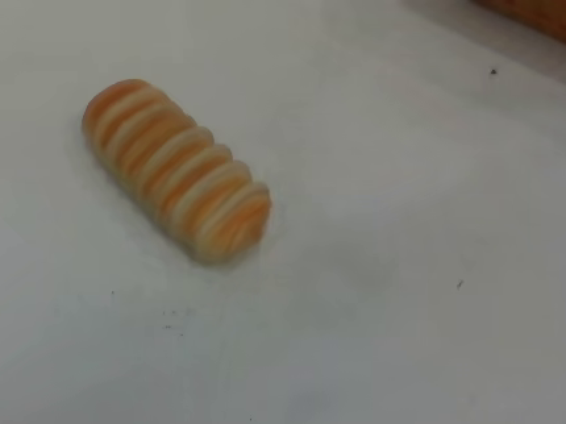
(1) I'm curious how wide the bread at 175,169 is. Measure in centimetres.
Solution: 5.9 centimetres
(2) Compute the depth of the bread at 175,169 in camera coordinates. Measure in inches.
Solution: 18.1 inches
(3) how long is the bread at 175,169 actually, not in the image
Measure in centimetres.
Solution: 13.0 centimetres
